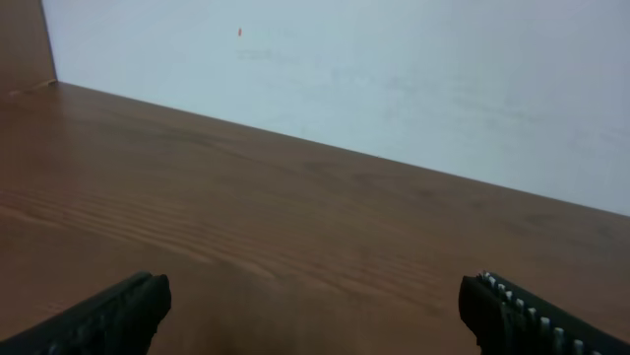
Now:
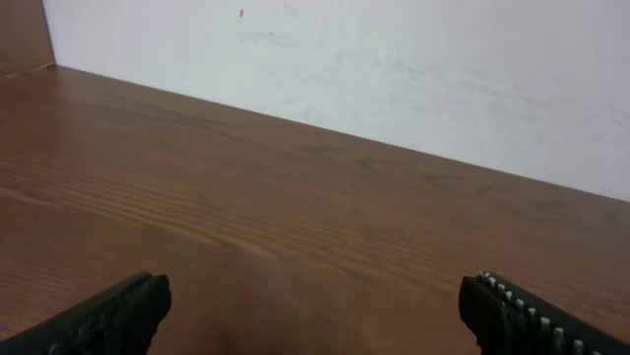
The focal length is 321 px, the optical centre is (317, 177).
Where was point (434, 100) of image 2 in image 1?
[430, 115]
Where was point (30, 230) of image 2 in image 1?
[30, 250]
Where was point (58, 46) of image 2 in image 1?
[60, 61]
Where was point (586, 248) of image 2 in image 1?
[581, 262]
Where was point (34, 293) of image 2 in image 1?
[34, 314]
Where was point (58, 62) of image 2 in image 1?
[60, 79]
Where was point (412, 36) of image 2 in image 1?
[408, 55]
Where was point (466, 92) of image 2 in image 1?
[460, 108]
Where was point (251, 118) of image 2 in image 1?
[250, 134]
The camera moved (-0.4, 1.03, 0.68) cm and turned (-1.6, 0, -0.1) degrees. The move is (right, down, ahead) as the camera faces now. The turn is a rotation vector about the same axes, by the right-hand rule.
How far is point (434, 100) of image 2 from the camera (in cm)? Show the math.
In image 1: (430, 115)
Lens distortion: small
With the camera's turn undone = (430, 115) rotated by (1.6, 0, 0.1) degrees = (431, 106)
Parallax in y = 106 − 100 = 6 px, too small to triangulate
Depth ≈ 57.1 cm
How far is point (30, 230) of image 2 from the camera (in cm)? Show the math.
In image 1: (30, 250)
Lens distortion: small
With the camera's turn undone = (30, 250) rotated by (1.6, 0, 0.1) degrees = (32, 240)
Parallax in y = 240 − 230 = 10 px
Pixels from centre = 240 − 177 = 63 px
Depth = (focal length × move down − pixels from centre × move ahead) / parallax = (321 × 1.03 − 63 × 0.68) / 10 = (330.63 − 42.84) / 10 = 287.79 / 10 = 28.8 cm
